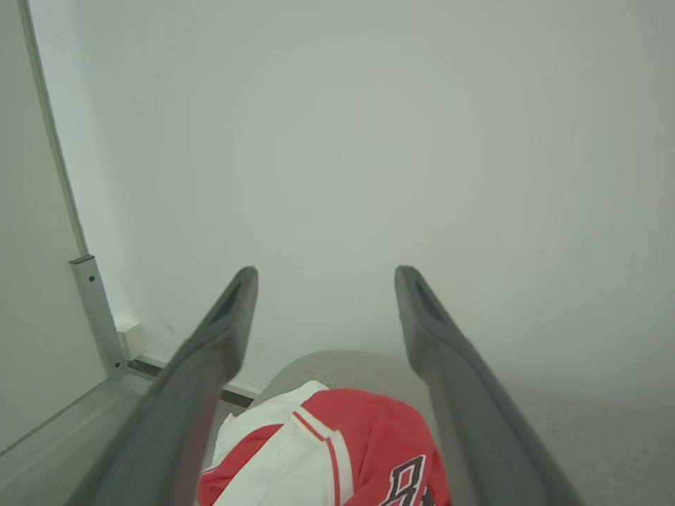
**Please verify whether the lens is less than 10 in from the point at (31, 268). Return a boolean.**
false

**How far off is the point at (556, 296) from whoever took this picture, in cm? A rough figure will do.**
approx. 48 cm

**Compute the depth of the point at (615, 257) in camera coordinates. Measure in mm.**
approx. 445 mm

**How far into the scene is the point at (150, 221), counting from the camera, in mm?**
approx. 721 mm

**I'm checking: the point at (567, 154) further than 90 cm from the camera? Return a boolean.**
false

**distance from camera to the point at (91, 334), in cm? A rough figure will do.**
approx. 71 cm

